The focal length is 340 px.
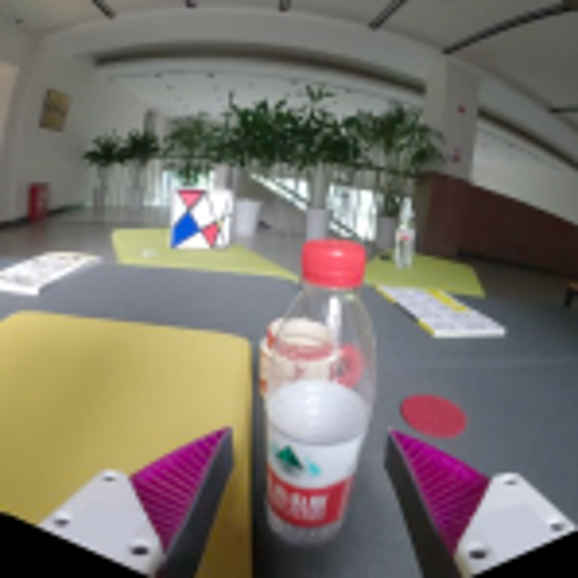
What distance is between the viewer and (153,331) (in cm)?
45.5

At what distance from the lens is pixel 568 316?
1.004 m

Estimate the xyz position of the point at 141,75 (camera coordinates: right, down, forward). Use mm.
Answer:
(-3191, -4537, 5588)

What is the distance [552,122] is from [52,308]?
7.258m

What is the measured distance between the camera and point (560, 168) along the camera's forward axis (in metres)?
6.440

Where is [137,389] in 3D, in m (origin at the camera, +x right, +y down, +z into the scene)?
(-0.162, 0.104, 0.323)

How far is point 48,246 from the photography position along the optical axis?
2733mm

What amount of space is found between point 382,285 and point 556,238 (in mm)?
6010

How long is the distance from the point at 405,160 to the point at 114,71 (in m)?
5.931

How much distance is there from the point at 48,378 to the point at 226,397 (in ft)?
0.707

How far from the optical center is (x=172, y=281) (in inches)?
32.07

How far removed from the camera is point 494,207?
14.724 feet

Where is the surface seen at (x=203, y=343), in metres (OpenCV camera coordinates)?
(-0.116, 0.072, 0.446)

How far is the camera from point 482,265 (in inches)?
178.53

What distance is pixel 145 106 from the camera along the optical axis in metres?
7.959

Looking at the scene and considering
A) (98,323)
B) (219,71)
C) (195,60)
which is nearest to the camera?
(98,323)

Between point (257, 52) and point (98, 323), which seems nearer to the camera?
point (98, 323)

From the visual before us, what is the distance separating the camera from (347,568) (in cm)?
18.6

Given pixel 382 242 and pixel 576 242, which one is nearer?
pixel 382 242

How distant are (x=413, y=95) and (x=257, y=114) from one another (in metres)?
3.761

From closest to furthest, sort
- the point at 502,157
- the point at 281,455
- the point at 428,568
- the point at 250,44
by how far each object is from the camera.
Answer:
the point at 428,568
the point at 281,455
the point at 250,44
the point at 502,157

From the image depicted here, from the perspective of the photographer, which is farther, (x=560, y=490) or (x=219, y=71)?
(x=219, y=71)

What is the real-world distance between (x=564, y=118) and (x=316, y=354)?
265.91 inches
